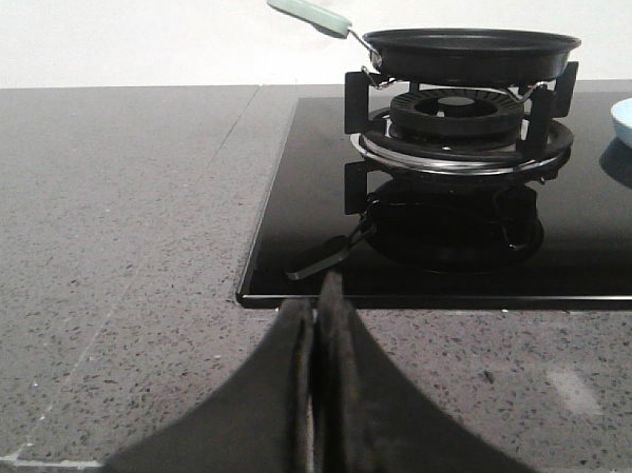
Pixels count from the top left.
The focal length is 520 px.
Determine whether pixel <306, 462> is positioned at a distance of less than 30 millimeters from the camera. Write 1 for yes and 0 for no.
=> 0
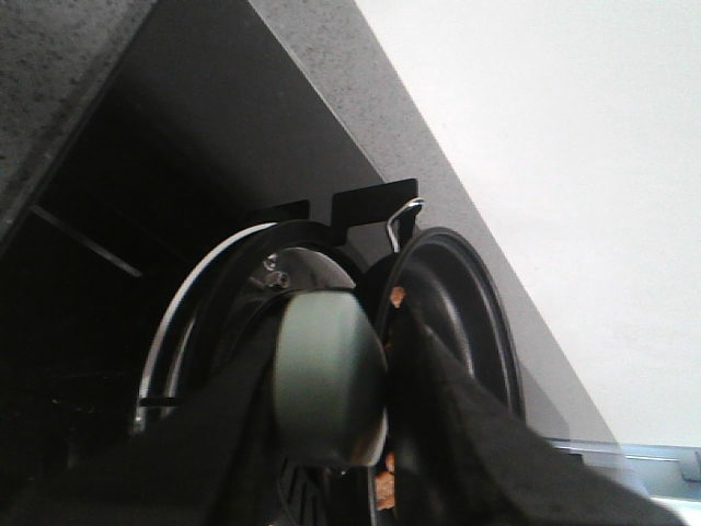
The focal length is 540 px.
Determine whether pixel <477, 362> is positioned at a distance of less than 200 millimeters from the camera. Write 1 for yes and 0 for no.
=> 0
